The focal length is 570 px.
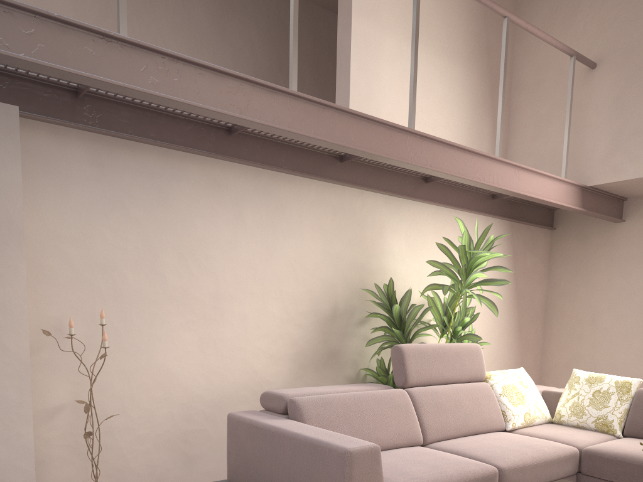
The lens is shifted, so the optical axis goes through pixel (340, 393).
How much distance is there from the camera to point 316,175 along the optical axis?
3894 millimetres

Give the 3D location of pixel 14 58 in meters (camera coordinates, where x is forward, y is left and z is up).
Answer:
(2.14, 1.23, 1.26)

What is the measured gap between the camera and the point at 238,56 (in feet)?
17.6

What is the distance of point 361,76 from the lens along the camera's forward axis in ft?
13.7

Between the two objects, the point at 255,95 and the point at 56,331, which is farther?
the point at 56,331

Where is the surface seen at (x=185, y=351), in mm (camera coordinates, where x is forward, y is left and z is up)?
(3469, 946, 255)

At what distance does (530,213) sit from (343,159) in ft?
7.67

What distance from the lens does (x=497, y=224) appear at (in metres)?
5.21

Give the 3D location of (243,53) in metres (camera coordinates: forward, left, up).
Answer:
(5.39, 0.92, 3.22)

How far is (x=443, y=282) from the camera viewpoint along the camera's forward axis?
484 centimetres

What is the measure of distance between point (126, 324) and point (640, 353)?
438 centimetres

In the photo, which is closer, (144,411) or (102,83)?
(102,83)

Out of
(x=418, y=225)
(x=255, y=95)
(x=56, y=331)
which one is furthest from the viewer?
(x=418, y=225)

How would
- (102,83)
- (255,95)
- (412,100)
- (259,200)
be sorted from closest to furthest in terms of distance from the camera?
(102,83) < (255,95) < (412,100) < (259,200)

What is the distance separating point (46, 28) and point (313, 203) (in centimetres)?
196

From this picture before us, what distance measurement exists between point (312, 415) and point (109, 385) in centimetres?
123

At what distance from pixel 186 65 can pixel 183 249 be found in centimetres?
106

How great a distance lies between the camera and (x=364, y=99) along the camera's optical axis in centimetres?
421

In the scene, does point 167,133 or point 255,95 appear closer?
point 255,95

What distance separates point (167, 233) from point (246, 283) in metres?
0.58

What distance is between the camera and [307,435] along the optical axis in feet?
8.02

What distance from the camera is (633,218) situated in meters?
5.13

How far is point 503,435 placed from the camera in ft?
11.6
